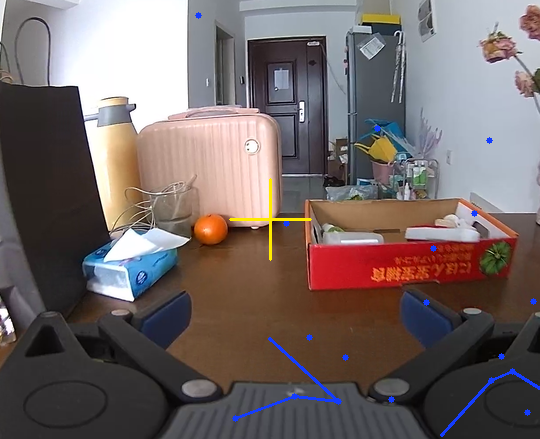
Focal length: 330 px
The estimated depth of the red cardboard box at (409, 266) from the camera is 42 centimeters.
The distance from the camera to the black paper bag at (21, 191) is 32 centimeters.
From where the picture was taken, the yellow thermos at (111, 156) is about 68 centimeters away.
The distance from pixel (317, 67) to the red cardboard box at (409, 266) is 467 centimeters.
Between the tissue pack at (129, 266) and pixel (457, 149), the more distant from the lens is pixel (457, 149).
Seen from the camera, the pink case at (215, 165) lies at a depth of 65 centimeters.
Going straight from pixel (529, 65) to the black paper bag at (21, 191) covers 149 centimeters.
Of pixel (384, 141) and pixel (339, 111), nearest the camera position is pixel (384, 141).
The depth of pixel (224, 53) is 391 centimeters.
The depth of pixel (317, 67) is 446 centimeters.
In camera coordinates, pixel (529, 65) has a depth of 86 centimeters.
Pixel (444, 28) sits 163 centimeters from the camera.
